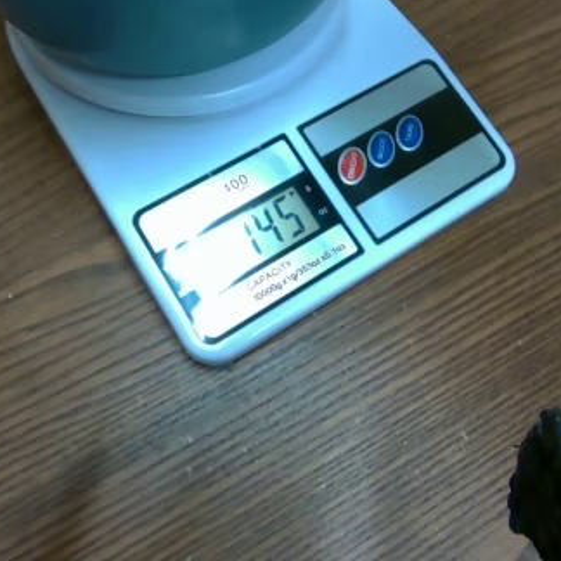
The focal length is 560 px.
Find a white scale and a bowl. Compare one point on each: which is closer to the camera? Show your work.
White scale: pixel (283, 165), depth ≈ 21.5 cm
Bowl: pixel (156, 25), depth ≈ 15.9 cm
Compare the depths: 15.9 < 21.5
Answer: bowl
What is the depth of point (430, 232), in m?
0.214
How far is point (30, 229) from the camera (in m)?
0.224
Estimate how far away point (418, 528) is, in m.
0.189
